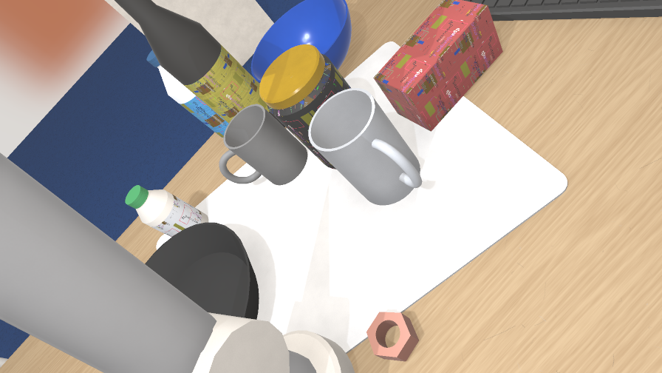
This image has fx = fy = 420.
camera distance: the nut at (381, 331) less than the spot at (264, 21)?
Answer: yes
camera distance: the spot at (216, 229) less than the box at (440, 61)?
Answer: no
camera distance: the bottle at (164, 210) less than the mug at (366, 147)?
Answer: no
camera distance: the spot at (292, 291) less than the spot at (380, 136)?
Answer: no
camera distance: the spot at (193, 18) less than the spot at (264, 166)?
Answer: no
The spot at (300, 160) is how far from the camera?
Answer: roughly 576 mm
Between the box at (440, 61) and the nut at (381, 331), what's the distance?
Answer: roughly 284 mm
